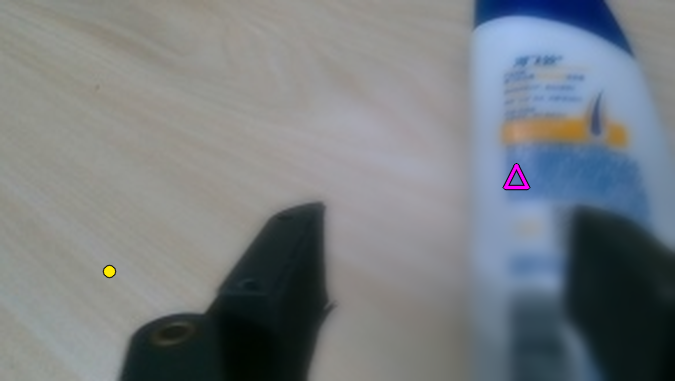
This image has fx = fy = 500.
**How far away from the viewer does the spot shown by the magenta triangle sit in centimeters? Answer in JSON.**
{"answer_cm": 13.1}

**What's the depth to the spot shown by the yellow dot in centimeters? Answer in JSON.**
{"answer_cm": 19.8}

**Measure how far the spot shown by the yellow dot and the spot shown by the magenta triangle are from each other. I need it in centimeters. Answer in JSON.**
{"answer_cm": 15.3}

